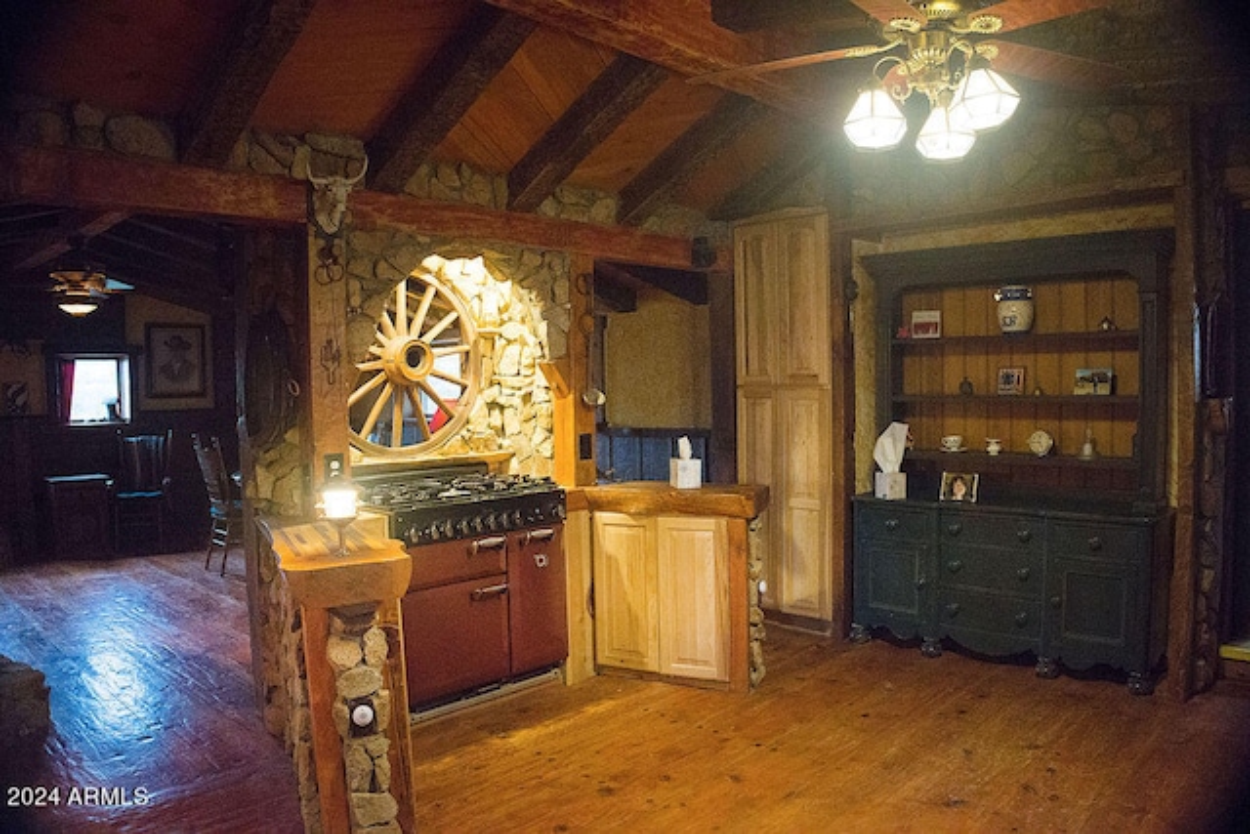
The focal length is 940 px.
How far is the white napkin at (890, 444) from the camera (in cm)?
545.7
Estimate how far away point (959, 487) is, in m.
5.22
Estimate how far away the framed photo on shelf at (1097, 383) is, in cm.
491.4
